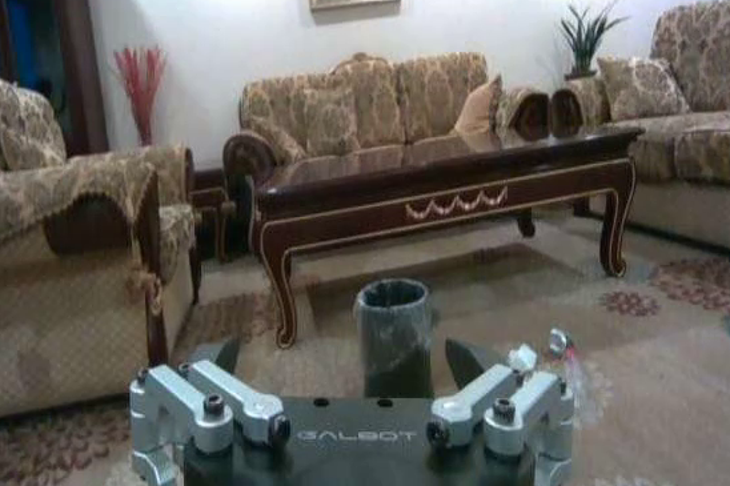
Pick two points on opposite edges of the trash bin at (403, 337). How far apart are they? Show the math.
Physical size ≈ 21.1 cm
Edge pixels: (360, 339), (431, 337)
Size in pixels = sqrt((431 - 360)^2 + (339 - 337)^2) = 71 px
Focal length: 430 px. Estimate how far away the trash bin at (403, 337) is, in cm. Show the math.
Depth = focal length * physical size / size in pixels = 430 * 21.1 / 71 = 127.8 cm
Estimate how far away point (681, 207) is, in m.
2.07
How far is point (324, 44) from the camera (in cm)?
365.3
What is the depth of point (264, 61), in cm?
360.9
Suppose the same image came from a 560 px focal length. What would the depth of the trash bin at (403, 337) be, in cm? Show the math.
Depth = focal length * physical size / size in pixels = 560 * 21.1 / 71 = 166.4 cm
